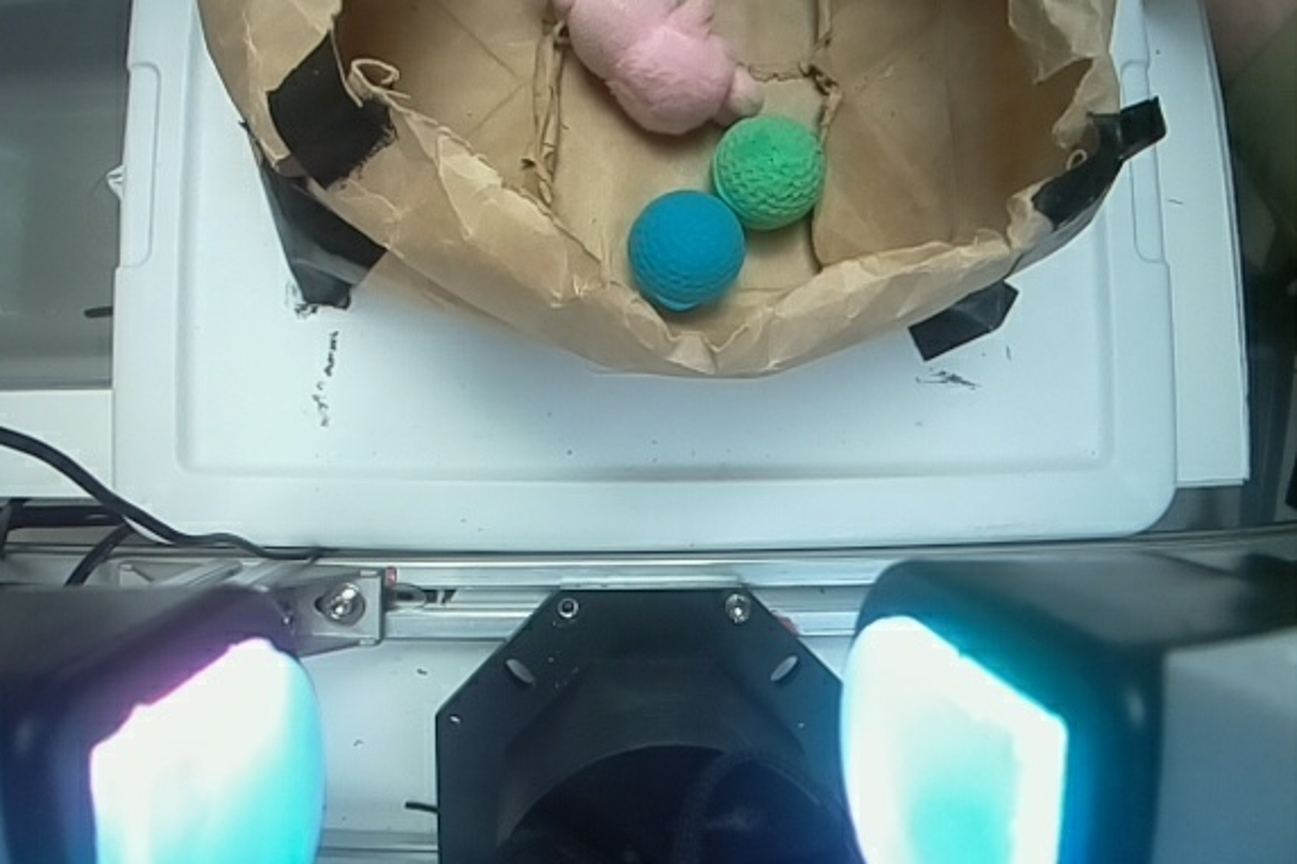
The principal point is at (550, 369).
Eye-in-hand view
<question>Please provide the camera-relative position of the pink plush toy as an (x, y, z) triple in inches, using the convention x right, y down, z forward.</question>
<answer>(1.3, -4.3, 10.0)</answer>
